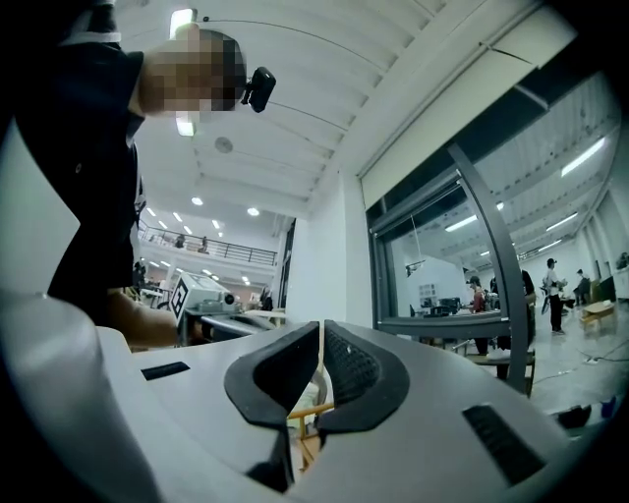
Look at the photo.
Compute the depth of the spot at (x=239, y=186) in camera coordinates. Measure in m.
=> 2.118 metres
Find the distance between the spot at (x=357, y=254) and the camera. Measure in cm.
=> 118.6 centimetres
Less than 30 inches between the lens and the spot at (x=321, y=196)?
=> No
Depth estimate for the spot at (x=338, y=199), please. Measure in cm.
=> 145.8 centimetres
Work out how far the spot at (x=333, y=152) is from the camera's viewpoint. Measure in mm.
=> 1611 millimetres
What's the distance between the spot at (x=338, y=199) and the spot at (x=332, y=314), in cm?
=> 109.2 centimetres
